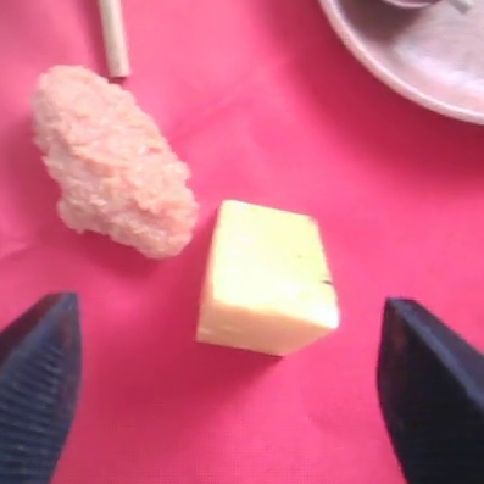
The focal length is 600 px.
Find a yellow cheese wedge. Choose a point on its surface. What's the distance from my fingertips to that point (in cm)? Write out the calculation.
Where the fingertips would meet: at (239, 338), depth ~ 12.0 cm
Yellow cheese wedge: at (270, 302), depth ~ 15.3 cm
Ahead = object depth - fingertip depth = 15.3 - 12.0 = 3.3 cm
Right of the fingertips ~ 0.8 cm
Down from the fingertips ~ 0.0 cm
Distance = sqrt(ahead**2 + right**2 + down**2) = sqrt(3.3**2 + 0.8**2 + 0.0**2) = 3.4 cm
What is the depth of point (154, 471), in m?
0.205
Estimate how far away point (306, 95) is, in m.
0.208
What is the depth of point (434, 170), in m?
0.207
